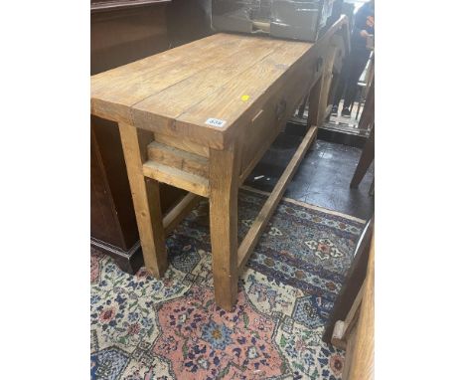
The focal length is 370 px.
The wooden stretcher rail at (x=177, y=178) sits 1613 mm from the camera.
